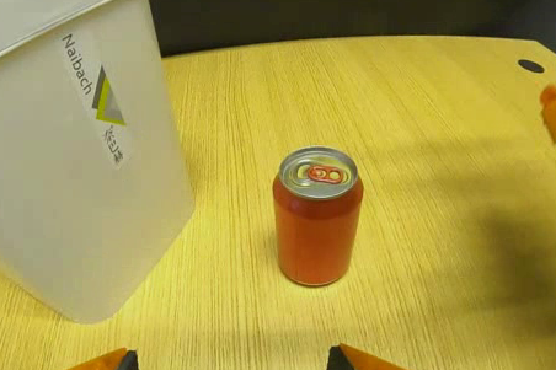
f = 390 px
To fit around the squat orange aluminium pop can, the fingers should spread 5.2 cm.
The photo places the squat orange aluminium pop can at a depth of 23.2 cm.
